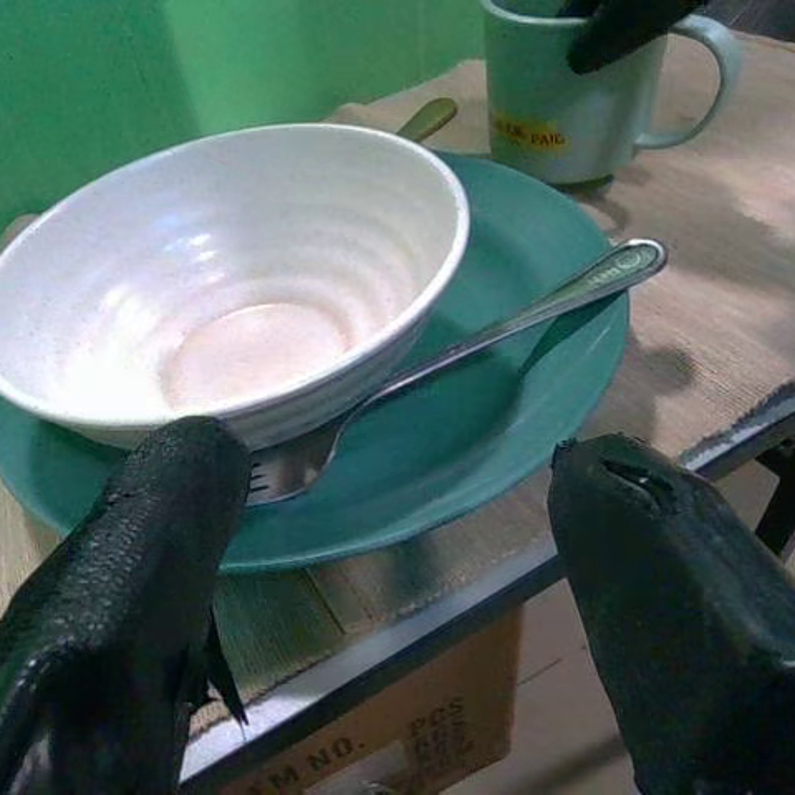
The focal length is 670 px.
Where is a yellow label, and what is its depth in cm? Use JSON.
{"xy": [540, 136], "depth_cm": 29.0}
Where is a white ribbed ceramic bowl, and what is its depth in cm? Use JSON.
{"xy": [245, 277], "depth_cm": 26.2}
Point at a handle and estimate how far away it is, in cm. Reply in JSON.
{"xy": [699, 28], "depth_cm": 24.3}
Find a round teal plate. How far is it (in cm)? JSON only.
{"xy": [438, 451], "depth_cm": 21.0}
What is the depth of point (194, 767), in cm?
17.3
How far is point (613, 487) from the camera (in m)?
0.082
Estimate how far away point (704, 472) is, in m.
0.209
